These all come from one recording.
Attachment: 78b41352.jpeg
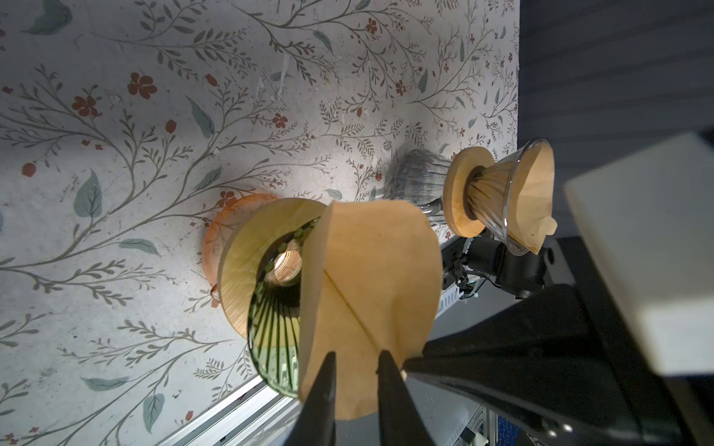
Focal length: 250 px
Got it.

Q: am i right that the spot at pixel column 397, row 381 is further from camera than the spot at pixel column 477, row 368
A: No.
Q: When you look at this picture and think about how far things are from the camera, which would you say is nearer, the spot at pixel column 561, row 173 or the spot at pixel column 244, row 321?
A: The spot at pixel column 244, row 321.
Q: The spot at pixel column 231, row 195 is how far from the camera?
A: 9.2 inches.
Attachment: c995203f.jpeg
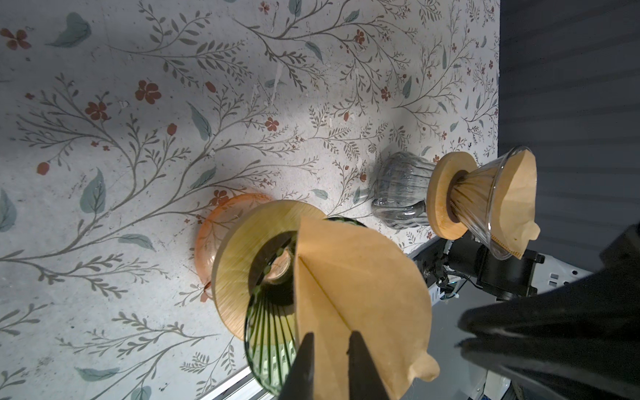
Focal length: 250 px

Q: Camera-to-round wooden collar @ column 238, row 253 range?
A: 6.3 inches.
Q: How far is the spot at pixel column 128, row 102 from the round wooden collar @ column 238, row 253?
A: 5.8 inches.
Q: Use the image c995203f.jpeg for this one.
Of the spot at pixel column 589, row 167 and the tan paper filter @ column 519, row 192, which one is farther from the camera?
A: The spot at pixel column 589, row 167.
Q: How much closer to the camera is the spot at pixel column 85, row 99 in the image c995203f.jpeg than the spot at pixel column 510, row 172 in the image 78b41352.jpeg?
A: 1.5 inches.
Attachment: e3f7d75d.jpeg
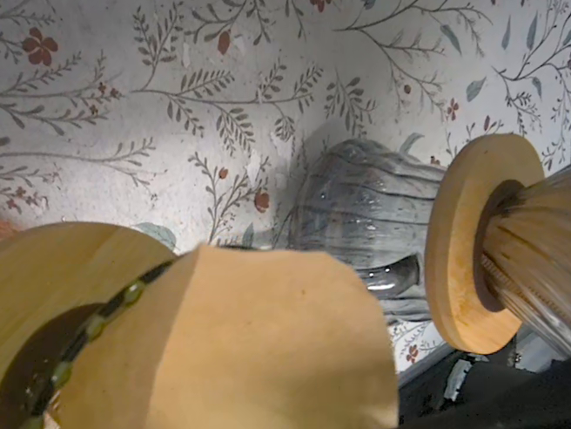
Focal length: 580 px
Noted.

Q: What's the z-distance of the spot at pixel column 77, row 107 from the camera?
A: 9.9 inches.
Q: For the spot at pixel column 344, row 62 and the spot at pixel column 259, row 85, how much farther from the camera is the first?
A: 2.0 inches.
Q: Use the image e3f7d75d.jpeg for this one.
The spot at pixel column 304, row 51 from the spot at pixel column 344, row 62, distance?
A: 1.4 inches.
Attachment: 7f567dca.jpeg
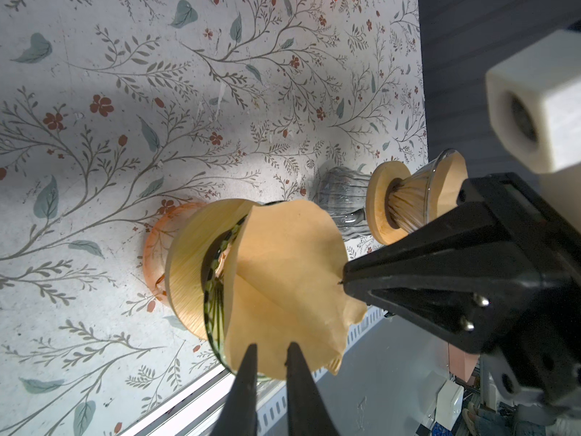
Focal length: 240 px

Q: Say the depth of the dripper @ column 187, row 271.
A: 6.1 inches.
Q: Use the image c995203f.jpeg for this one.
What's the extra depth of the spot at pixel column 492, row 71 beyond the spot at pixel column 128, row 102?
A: 12.3 inches.
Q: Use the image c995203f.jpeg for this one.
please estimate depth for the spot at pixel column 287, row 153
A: 10.9 inches.
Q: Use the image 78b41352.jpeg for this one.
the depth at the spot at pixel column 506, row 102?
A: 20.5 inches.
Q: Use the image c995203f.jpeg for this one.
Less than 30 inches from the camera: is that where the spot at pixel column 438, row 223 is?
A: Yes.
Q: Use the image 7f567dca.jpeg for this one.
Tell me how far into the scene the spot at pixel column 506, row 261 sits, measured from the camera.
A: 4.5 inches.
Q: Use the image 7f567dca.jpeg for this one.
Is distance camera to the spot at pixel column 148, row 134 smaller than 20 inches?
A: Yes.
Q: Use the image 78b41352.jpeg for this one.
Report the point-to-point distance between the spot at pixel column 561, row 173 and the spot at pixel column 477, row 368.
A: 27.0 inches.
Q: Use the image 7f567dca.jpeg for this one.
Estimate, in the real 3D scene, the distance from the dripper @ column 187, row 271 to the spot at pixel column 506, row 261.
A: 6.6 inches.
